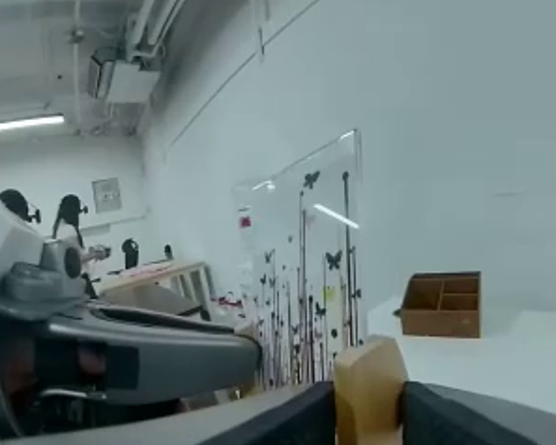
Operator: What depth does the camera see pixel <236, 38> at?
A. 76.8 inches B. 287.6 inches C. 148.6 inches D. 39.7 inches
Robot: A
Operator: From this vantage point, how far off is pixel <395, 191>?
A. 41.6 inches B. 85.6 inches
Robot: A
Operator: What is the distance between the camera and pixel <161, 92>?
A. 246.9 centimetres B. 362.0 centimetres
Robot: B
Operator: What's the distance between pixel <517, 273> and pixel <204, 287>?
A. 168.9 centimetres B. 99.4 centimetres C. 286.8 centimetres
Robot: C
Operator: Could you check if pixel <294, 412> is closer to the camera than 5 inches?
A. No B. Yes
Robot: B
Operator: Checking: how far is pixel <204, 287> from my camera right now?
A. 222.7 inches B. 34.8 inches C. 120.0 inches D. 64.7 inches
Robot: C
